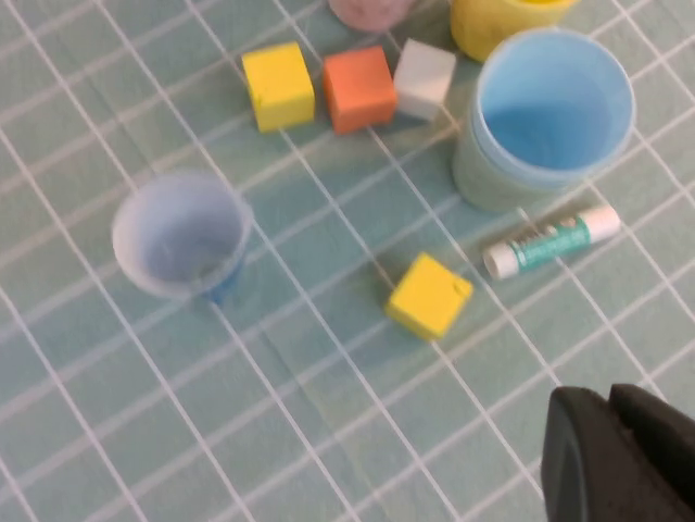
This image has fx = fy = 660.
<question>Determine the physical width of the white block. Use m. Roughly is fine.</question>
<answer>0.03</answer>
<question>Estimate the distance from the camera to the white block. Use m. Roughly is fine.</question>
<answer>0.40</answer>
